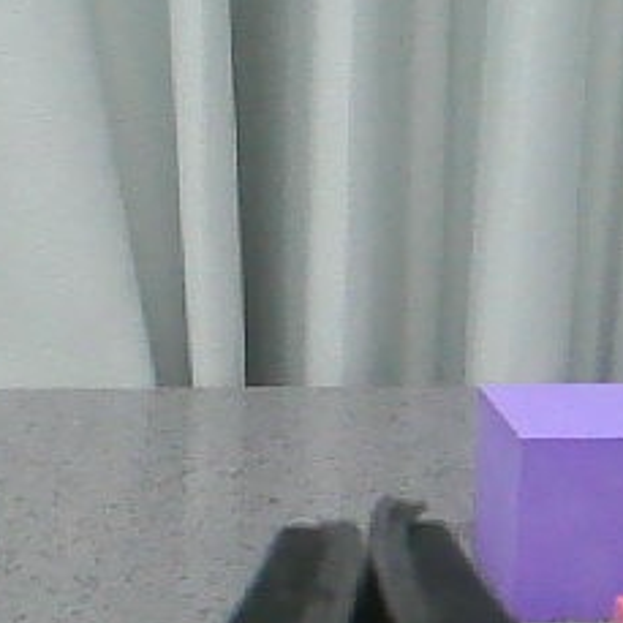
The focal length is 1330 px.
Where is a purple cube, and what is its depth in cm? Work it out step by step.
Position in the image: (594, 472)
Endpoints: (594, 384), (594, 618)
Size in the image = 618 − 384 = 234 px
Physical size ≈ 7.8 cm
Depth = focal length × physical size ÷ size in the image = 1330 × 7.8 ÷ 234 = 44.3 cm
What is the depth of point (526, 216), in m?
0.67
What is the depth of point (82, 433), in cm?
59.1
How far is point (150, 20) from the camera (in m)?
0.65
